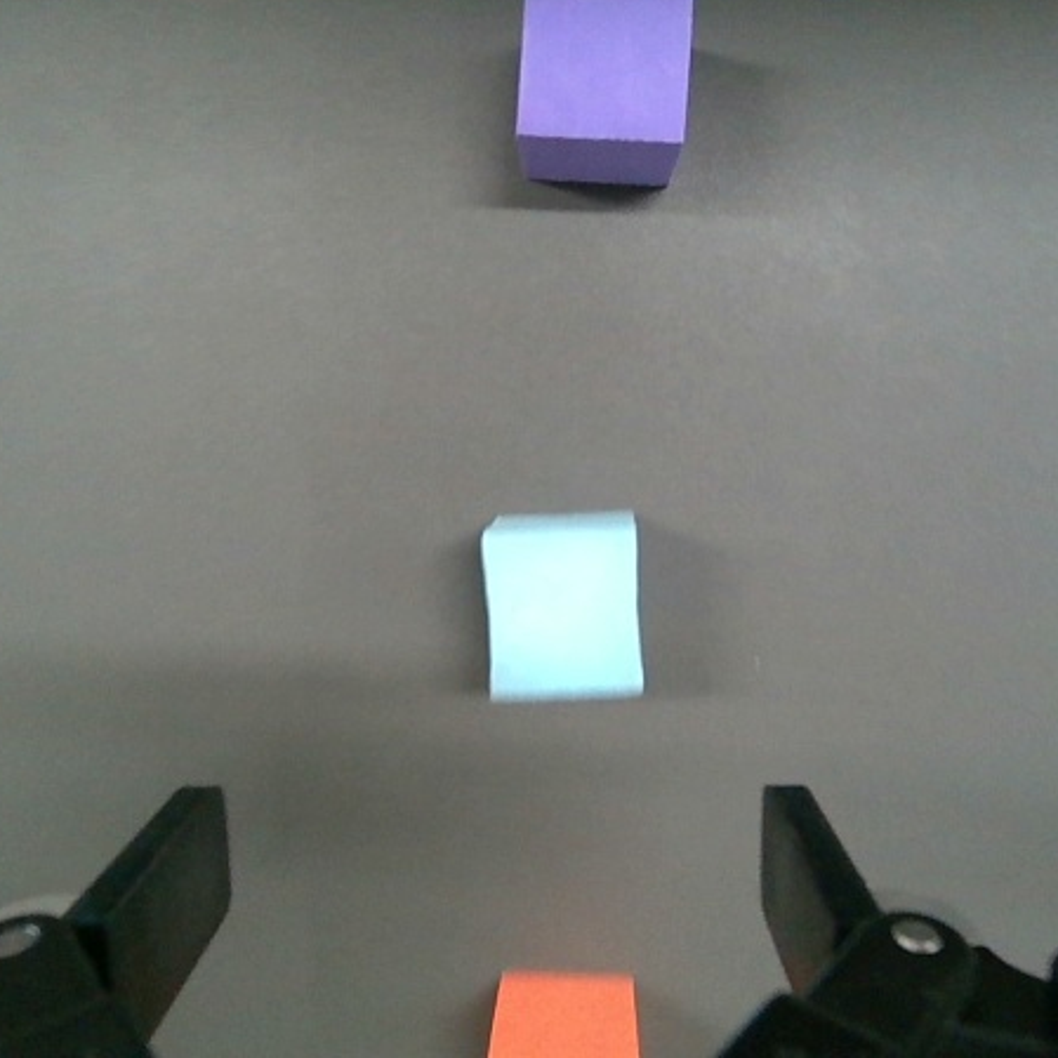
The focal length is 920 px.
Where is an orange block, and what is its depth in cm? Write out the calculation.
Location: (566, 1019)
Opposite edges: (493, 1014), (637, 1014)
Size in pixels = 637 - 493 = 144 px
True size ≈ 6.2 cm
Distance = focal length × true size / size in pixels = 920 × 6.2 / 144 = 39.6 cm
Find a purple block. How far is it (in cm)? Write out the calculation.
Location: (602, 74)
Opposite edges: (518, 73), (690, 83)
Size in pixels = √((690 - 518)² + (83 - 73)²) = 172 px
True size ≈ 6.2 cm
Distance = focal length × true size / size in pixels = 920 × 6.2 / 172 = 33.2 cm
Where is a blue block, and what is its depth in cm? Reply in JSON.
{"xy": [566, 606], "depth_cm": 34.8}
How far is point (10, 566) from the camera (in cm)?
41.3
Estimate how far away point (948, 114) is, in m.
0.379
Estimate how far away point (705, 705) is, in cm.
40.1
